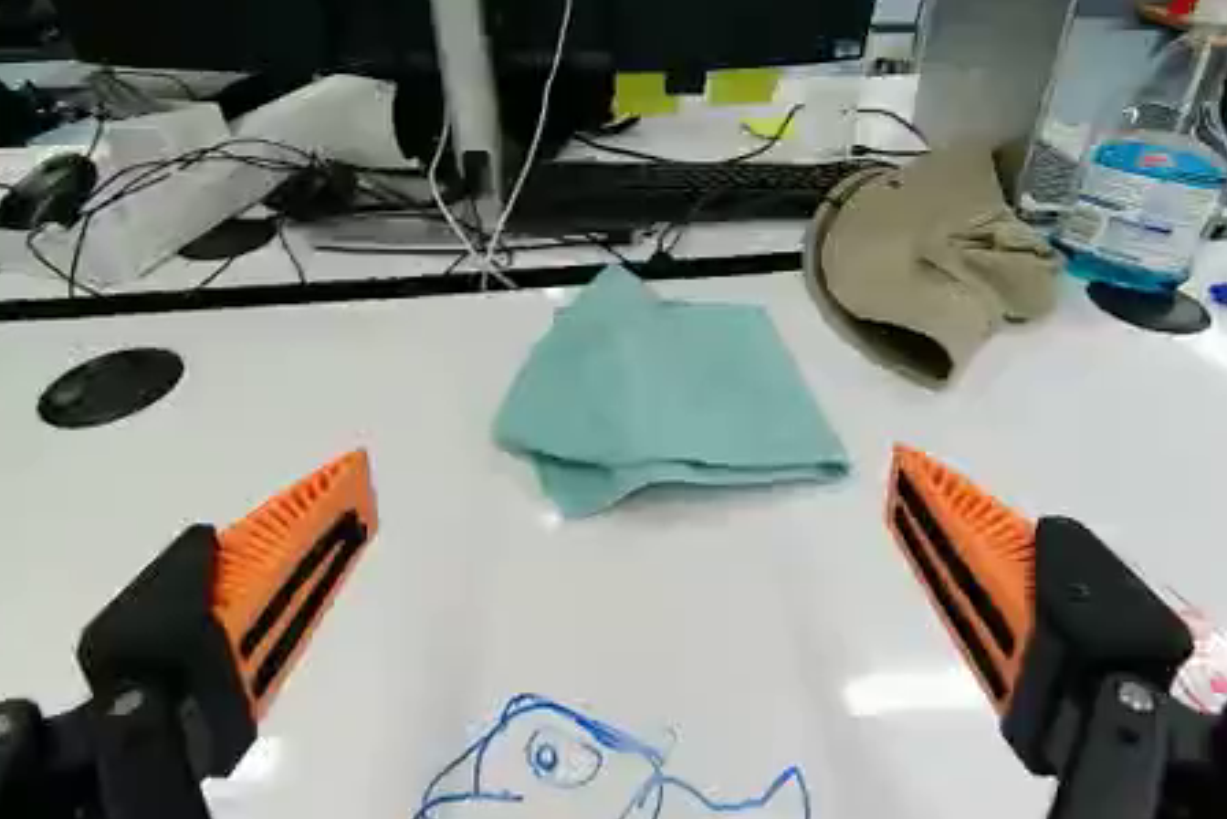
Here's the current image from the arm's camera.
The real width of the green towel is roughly twenty-one centimetres.
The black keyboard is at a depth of sixty-six centimetres.
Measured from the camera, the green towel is forty-one centimetres away.
